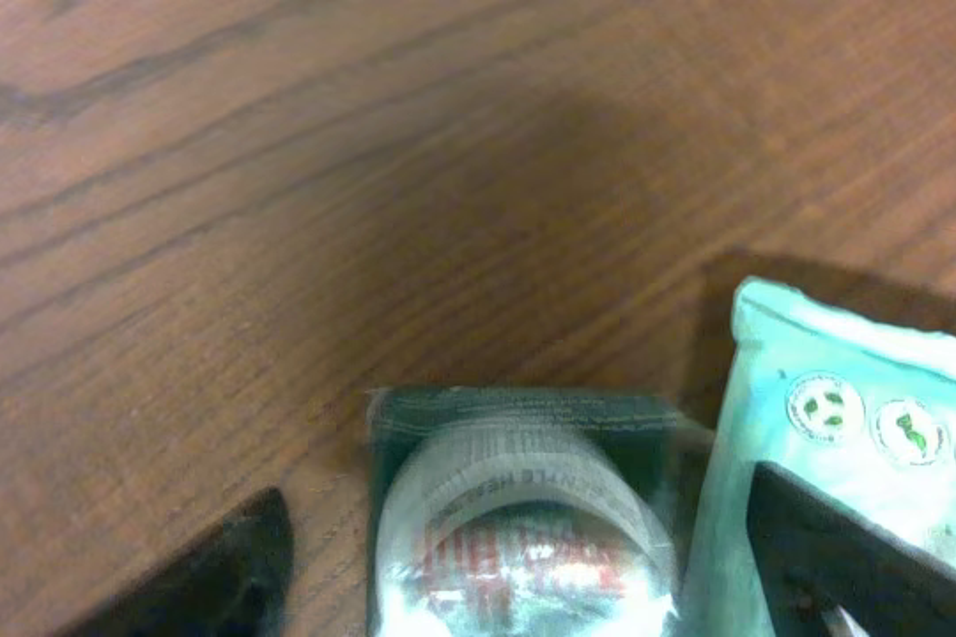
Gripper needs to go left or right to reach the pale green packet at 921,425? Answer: I'd say right.
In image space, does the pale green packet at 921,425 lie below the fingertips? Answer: No.
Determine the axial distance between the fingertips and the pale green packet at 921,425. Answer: 23 mm from the fingertips.
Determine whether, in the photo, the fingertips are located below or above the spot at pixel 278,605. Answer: In the photo, the fingertips are above the spot at pixel 278,605.
